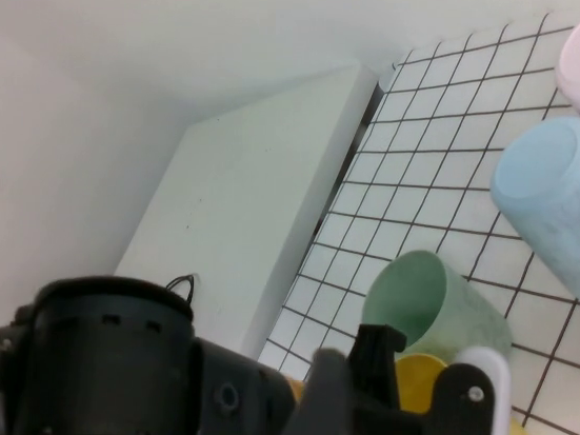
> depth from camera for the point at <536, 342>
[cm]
43.2 centimetres.
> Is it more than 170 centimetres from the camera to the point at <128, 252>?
No.
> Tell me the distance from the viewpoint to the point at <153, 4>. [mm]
872 millimetres.
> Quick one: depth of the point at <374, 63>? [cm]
79.1 centimetres.
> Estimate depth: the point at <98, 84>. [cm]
125.0 centimetres.
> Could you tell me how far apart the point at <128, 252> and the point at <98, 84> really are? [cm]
33.2 centimetres.
